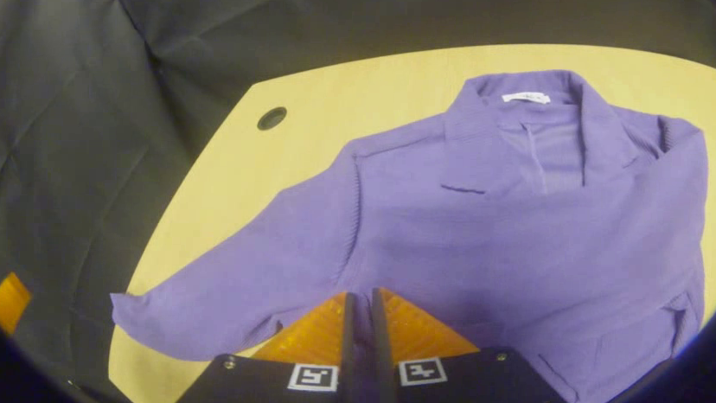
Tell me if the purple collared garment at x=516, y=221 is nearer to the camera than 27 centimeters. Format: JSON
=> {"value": true}
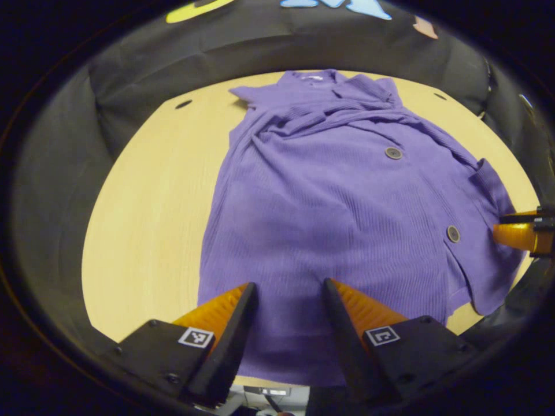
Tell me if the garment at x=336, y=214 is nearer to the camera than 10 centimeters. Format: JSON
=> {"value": false}
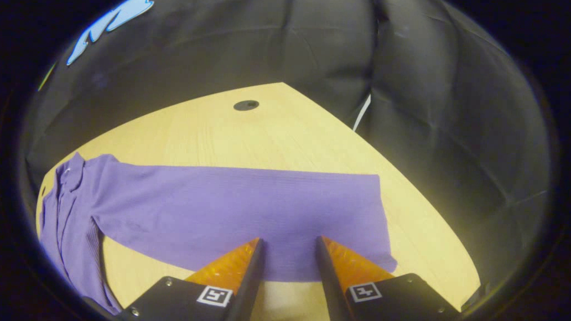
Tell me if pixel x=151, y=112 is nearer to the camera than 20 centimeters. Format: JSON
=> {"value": false}
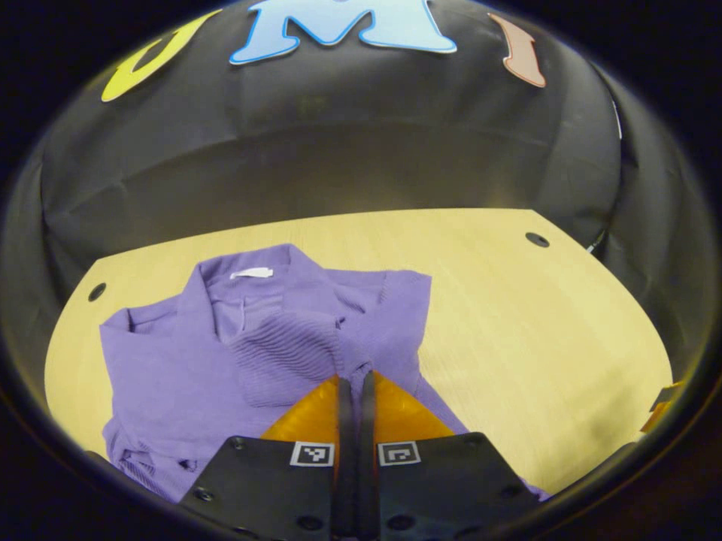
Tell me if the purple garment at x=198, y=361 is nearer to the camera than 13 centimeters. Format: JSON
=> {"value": false}
